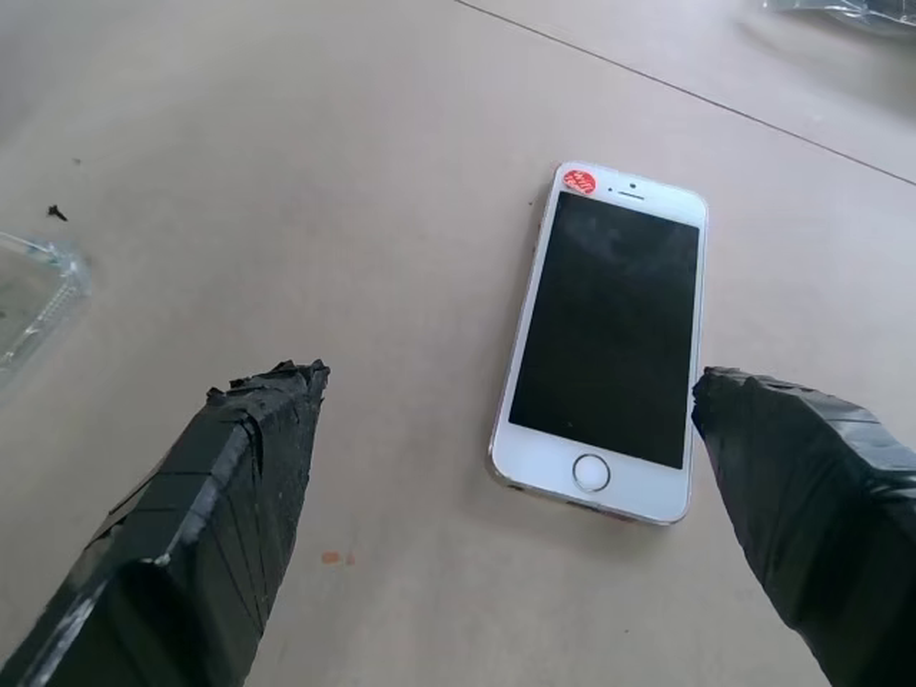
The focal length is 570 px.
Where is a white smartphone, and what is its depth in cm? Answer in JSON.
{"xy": [593, 432], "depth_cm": 15.7}
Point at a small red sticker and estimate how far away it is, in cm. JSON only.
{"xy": [577, 179], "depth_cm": 19.8}
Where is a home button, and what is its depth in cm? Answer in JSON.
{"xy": [590, 471], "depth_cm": 15.2}
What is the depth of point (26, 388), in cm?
14.7
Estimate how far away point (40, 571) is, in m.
0.13
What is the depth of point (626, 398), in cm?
16.2
